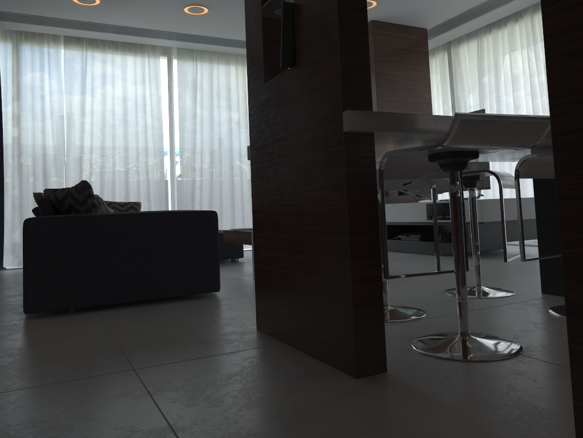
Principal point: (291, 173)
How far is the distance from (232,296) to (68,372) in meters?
1.35

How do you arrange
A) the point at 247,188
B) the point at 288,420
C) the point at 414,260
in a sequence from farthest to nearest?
1. the point at 247,188
2. the point at 414,260
3. the point at 288,420

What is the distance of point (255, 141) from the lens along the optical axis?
6.75ft

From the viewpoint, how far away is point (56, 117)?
18.6 ft

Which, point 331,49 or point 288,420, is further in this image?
point 331,49

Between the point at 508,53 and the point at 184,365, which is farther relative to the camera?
the point at 508,53

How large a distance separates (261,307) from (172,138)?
181 inches

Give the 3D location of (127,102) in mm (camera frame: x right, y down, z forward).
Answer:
(-1956, -855, 6011)

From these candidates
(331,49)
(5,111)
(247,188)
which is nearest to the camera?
(331,49)

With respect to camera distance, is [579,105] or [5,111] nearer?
[579,105]

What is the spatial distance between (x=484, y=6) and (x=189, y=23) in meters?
3.17

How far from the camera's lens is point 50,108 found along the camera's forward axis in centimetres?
562

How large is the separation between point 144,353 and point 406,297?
4.62 feet

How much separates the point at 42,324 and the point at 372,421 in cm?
181

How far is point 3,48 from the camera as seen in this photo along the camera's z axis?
5496mm

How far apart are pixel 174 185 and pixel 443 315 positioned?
4.63 metres

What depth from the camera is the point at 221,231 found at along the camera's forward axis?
519 centimetres

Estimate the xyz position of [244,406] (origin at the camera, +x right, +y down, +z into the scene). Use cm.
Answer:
(-12, 58, 125)

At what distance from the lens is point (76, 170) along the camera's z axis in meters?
5.72

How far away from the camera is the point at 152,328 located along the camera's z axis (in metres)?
2.17

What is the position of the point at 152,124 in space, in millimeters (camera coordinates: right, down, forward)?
(-1692, -607, 6112)

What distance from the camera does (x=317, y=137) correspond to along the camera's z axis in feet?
5.24

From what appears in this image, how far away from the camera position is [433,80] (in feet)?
22.6
